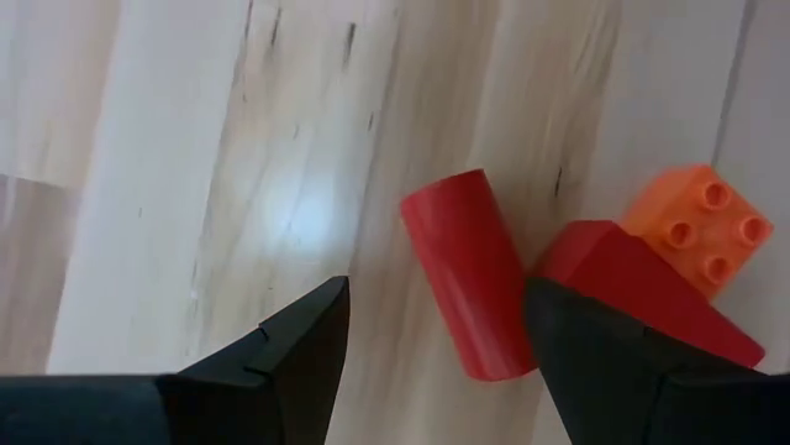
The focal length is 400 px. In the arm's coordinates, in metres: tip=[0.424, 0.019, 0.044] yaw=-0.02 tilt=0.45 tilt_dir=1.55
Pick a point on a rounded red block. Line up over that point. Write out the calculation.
Rounded red block: at (469, 291)
Where the gripper would land: (431, 292)
Gap right in the picture ~ 0.011 m
Gap up in the picture ~ 0.000 m
Picture right, in the arm's axes = (cos(yaw), sin(yaw)) = (cos(-0.02), sin(-0.02)) = (1.000, -0.020)
Picture up, in the arm's axes = (-sin(yaw), cos(yaw)) = (0.020, 1.000)
Move = gap right * picture right + gap up * picture up = 0.011 * (1.000, -0.020) + 0.000 * (0.020, 1.000) = (0.011, 0.000) m
Target = tip + move = (0.424, 0.019) + (0.011, 0.000) = (0.435, 0.019) m
Length of the move = sqrt(0.011**2 + 0.000**2) = 0.011 m
Lined up already (within 0.02 m)? 0.011 < 0.02, so yes
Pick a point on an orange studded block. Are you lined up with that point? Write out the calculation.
Orange studded block: at (698, 229)
Where the gripper would land: (431, 292)
Gap right in the picture ~ 0.085 m
Gap up in the picture ~ 0.020 m
Picture right, in the arm's axes = (cos(yaw), sin(yaw)) = (cos(-0.02), sin(-0.02)) = (1.000, -0.020)
Picture up, in the arm's axes = (-sin(yaw), cos(yaw)) = (0.020, 1.000)
Move = gap right * picture right + gap up * picture up = 0.085 * (1.000, -0.020) + 0.020 * (0.020, 1.000) = (0.085, 0.018) m
Target = tip + move = (0.424, 0.019) + (0.085, 0.018) = (0.509, 0.037) m
Length of the move = sqrt(0.085**2 + 0.018**2) = 0.087 m
Lined up (within 0.02 m)? 0.087 >= 0.02, so no
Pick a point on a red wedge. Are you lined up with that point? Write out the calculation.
Red wedge: at (642, 303)
Where the gripper would land: (431, 292)
Gap right in the picture ~ 0.061 m
Gap up in the picture ~ -0.003 m
Picture right, in the arm's axes = (cos(yaw), sin(yaw)) = (cos(-0.02), sin(-0.02)) = (1.000, -0.020)
Picture up, in the arm's axes = (-sin(yaw), cos(yaw)) = (0.020, 1.000)
Move = gap right * picture right + gap up * picture up = 0.061 * (1.000, -0.020) + (-0.003) * (0.020, 1.000) = (0.061, -0.004) m
Target = tip + move = (0.424, 0.019) + (0.061, -0.004) = (0.485, 0.015) m
Length of the move = sqrt(0.061**2 + (-0.004)**2) = 0.061 m
Lined up (within 0.02 m)? 0.061 >= 0.02, so no
